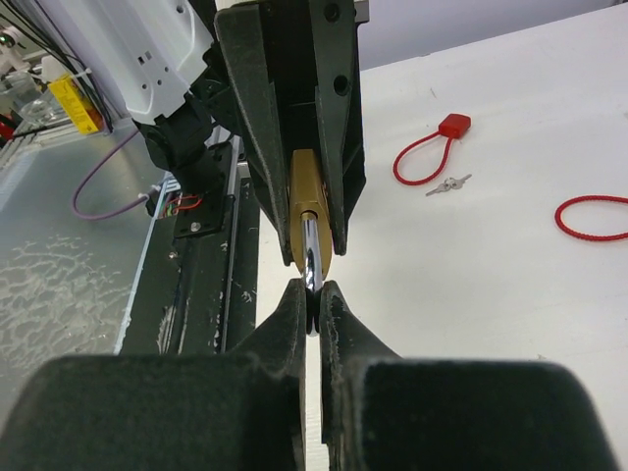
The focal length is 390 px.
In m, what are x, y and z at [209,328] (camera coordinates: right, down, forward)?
(-0.121, 0.099, 0.431)

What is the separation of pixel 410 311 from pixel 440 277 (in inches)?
2.00

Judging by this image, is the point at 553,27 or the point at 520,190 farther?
the point at 553,27

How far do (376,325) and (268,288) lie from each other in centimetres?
13.3

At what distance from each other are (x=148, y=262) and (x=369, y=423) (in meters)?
0.54

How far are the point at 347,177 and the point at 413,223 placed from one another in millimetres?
265

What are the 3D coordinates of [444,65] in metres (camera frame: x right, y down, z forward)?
(0.216, -0.299, 0.652)

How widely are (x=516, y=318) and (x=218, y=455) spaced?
0.39 metres

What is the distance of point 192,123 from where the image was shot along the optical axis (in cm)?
48.6

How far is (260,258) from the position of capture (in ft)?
1.57

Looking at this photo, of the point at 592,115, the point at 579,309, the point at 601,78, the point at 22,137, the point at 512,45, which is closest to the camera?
the point at 579,309

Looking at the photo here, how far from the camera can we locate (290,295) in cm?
12.1

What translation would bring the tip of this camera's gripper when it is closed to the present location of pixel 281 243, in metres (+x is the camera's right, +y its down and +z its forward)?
(-0.016, -0.017, 0.027)

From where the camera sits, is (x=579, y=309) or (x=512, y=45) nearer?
(x=579, y=309)

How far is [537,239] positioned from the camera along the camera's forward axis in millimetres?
406

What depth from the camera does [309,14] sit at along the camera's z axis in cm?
18.6

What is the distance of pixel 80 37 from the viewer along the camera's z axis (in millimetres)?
703

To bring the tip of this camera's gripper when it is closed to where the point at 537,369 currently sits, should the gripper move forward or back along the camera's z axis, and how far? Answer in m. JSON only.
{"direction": "back", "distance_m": 0.116}

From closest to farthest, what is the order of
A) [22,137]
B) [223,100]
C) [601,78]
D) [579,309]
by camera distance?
[223,100] < [579,309] < [601,78] < [22,137]

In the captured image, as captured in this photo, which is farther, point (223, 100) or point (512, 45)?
point (512, 45)

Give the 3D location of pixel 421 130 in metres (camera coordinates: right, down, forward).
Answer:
(0.152, -0.161, 0.561)

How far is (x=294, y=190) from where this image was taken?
0.523 feet

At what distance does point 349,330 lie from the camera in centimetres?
9.2

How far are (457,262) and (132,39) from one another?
0.41 meters

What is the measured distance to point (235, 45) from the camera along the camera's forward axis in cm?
17.9

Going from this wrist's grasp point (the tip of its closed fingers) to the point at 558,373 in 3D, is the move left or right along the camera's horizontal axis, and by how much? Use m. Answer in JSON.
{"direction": "right", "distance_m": 0.022}

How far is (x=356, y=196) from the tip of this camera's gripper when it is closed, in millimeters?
86
